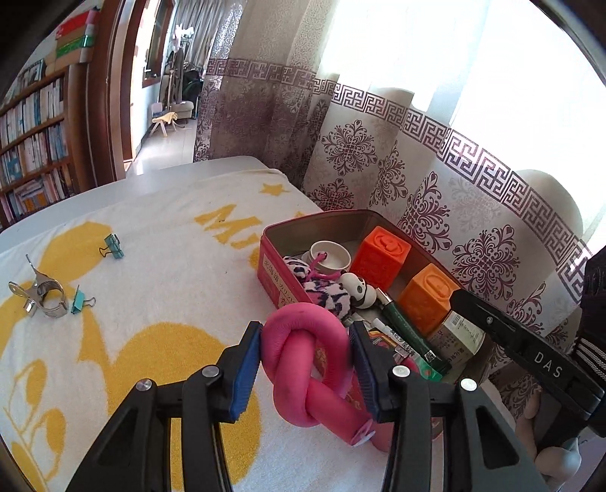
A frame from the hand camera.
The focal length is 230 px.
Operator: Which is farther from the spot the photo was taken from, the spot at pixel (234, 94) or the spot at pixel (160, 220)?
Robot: the spot at pixel (234, 94)
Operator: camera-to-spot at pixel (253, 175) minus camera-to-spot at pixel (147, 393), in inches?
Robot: ~15.0 in
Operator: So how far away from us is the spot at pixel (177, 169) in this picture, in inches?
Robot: ~17.0 in
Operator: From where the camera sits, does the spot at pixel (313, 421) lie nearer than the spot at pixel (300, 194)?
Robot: yes
